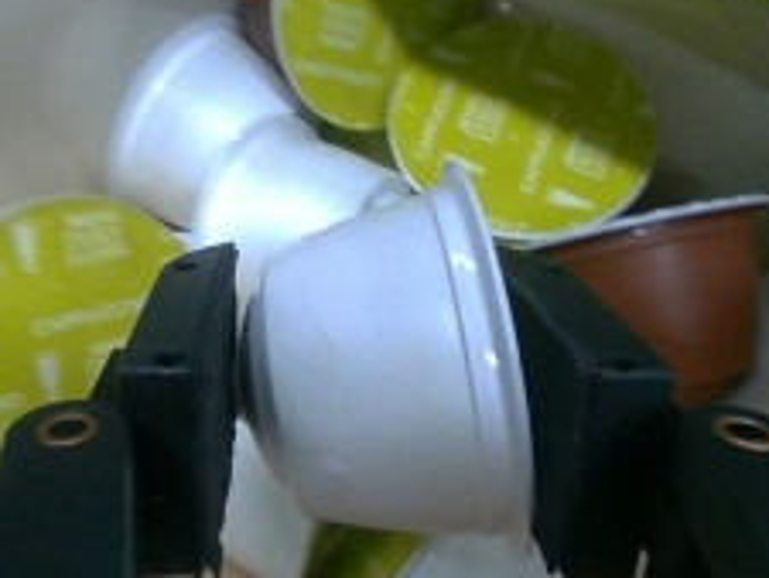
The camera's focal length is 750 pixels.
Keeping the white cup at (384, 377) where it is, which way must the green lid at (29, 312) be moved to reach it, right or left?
right
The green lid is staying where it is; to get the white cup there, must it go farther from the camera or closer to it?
farther
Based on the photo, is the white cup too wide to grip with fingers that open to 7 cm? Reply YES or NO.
NO
